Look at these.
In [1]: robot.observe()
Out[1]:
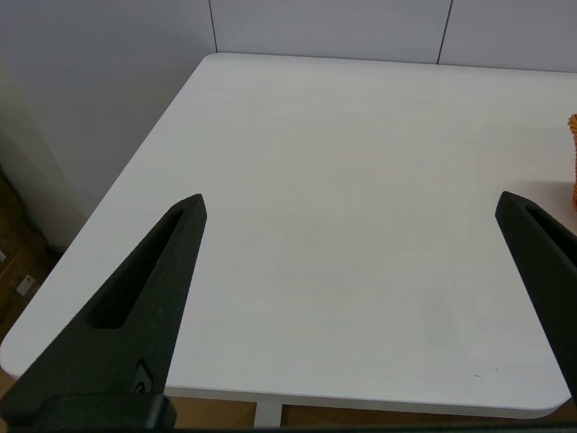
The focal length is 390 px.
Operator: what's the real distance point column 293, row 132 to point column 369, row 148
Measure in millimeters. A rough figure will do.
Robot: 103 millimetres
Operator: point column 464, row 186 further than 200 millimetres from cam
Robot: yep
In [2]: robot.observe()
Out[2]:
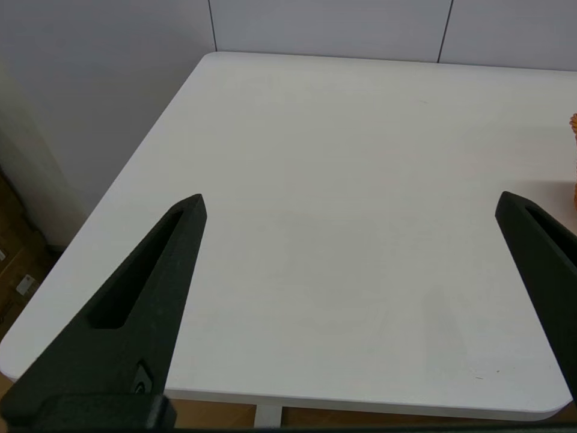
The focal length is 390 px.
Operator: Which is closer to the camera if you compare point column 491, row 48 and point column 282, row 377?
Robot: point column 282, row 377
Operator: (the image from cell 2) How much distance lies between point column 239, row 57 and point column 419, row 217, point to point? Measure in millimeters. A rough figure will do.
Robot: 470 millimetres
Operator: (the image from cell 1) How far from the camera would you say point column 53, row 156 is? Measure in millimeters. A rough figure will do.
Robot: 1001 millimetres
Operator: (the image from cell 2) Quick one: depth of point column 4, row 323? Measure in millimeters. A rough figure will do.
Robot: 1173 millimetres
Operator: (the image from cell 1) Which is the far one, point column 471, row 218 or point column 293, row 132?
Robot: point column 293, row 132
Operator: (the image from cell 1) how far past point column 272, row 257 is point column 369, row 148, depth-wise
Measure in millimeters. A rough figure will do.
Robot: 131 millimetres
